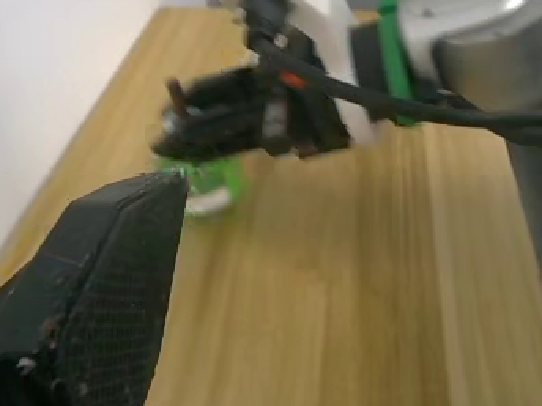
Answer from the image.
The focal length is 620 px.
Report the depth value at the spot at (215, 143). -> approximately 329mm
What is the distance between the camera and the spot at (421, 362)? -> approximately 297mm
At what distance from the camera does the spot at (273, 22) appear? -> approximately 266mm
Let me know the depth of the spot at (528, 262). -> approximately 334mm
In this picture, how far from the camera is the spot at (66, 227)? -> approximately 80mm
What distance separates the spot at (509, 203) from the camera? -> approximately 364mm
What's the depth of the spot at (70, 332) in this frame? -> approximately 67mm
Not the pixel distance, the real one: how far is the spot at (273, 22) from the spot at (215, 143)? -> approximately 84mm
